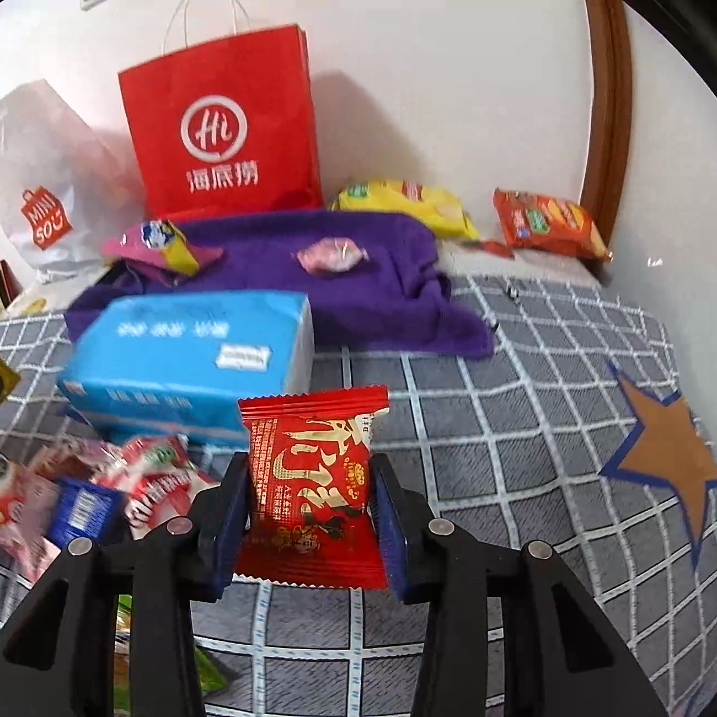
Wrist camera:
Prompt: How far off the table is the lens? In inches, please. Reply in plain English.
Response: The camera is at 6.5 inches.

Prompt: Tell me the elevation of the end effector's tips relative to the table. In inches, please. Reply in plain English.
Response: The tips are 1.9 inches up.

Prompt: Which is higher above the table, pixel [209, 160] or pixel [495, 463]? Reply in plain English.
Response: It's pixel [209, 160].

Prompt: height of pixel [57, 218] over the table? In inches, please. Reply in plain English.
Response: Its height is 4.0 inches.

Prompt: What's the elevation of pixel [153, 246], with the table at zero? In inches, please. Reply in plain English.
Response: It's 2.2 inches up.

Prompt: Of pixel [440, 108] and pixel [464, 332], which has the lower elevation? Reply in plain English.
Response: Pixel [464, 332] is lower.

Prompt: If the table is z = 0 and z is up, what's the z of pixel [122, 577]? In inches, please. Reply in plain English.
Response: Its height is 3.6 inches.

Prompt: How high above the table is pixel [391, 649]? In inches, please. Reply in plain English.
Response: Its height is 0.0 inches.

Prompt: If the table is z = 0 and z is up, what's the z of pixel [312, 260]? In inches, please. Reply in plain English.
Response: Its height is 0.8 inches.

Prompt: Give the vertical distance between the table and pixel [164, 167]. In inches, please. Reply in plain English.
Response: Its height is 4.7 inches.

